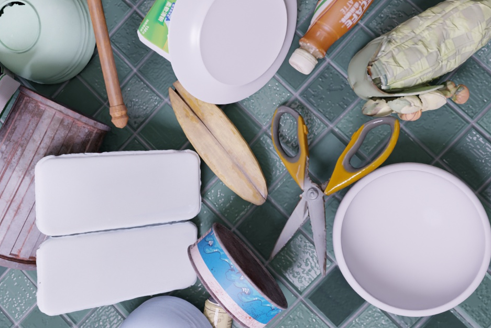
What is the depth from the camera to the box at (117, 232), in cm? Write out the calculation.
Edges: (35, 207), (201, 207)
Physical size across the line of sight ≈ 20.1 cm
Apparent size = 201 − 35 = 166 px
Focal length ≈ 480 px
Distance = focal length × physical size / apparent size = 480 × 20.1 / 166 = 58.1 cm
